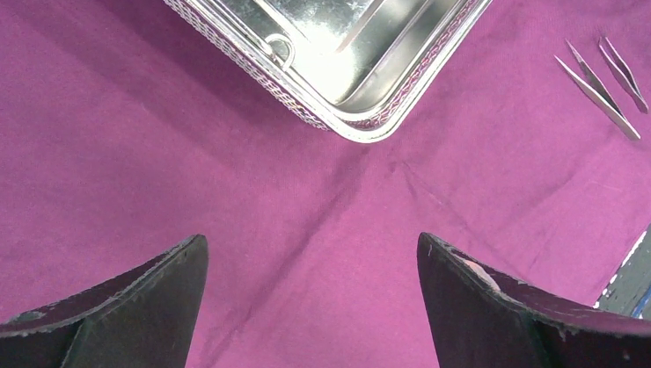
**Question:** Quick check: how far is the point at (549, 93) from the point at (62, 284)? Give it in inches. Format: JSON
**Answer:** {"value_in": 15.4}

**Question:** Quick check: how far is the point at (69, 318) from the point at (634, 266)? Give it in inches. Format: JSON
**Answer:** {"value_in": 19.9}

**Question:** Quick check: how far is the point at (335, 154) from the point at (471, 113)? Give it in inches. Format: JSON
**Answer:** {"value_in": 4.7}

**Question:** I'm trying to tell which is farther from the camera, the point at (634, 266) or the point at (549, 93). Format: JSON
**Answer:** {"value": "point at (634, 266)"}

**Question:** Estimate the distance from the camera to the point at (274, 213). Give it in inches. Format: JSON
**Answer:** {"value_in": 10.3}

**Question:** How far does the point at (62, 284) lie from the point of view of this shot? Give it in inches. Format: JSON
**Answer:** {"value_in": 8.7}

